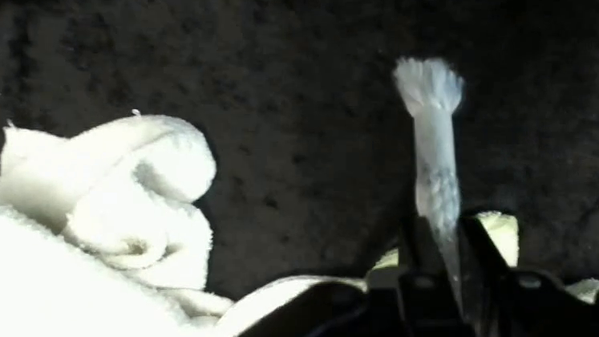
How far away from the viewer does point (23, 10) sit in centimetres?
27.7

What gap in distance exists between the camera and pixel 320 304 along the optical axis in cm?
11.6

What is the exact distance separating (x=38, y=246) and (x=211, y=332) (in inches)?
3.72

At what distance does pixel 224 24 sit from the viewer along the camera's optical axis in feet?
0.903

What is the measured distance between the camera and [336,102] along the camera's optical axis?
0.933 feet

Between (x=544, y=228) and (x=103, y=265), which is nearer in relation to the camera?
(x=103, y=265)

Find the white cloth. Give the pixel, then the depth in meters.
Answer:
[6,333], 0.274 meters

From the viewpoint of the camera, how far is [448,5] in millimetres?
268

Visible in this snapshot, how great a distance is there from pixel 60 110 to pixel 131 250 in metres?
0.076

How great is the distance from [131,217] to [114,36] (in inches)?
3.32

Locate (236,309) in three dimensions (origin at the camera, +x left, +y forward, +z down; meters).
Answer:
(0.032, 0.307, 0.073)

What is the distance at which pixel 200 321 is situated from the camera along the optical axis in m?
0.303

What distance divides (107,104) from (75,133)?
0.86 inches

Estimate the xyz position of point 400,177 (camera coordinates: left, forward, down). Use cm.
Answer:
(-5.1, 29.5, 0.5)

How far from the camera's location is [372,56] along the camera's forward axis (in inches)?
10.91

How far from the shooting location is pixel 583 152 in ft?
0.946
